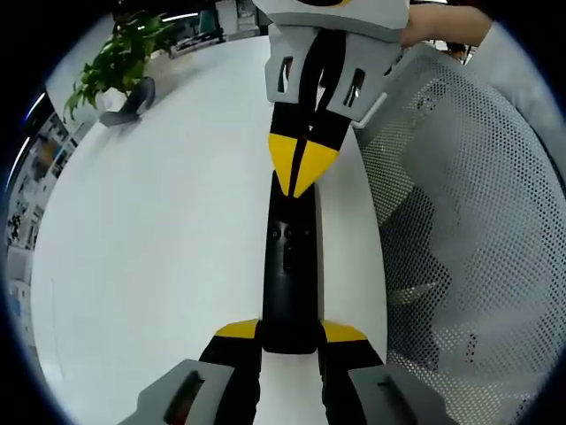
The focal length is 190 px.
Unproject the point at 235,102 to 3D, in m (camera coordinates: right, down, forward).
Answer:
(-0.096, -0.209, 0.249)

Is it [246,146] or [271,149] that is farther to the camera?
[246,146]

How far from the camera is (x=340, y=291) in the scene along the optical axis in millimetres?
134

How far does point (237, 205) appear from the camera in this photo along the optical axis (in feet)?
0.543

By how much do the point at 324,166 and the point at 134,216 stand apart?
0.710ft

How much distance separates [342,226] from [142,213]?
0.713ft

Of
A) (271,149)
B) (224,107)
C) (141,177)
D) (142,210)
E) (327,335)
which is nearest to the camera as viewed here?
(327,335)

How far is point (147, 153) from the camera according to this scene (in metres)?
0.209

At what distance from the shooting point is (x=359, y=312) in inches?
4.98

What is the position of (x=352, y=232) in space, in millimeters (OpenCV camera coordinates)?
(50, 4, 154)

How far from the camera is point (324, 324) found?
0.316 feet

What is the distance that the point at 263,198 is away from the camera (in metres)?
0.168

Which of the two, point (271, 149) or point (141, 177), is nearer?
point (271, 149)

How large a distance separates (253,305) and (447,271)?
0.152m

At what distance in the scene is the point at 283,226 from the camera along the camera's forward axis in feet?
0.460

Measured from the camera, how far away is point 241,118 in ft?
0.738

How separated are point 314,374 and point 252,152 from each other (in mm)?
220

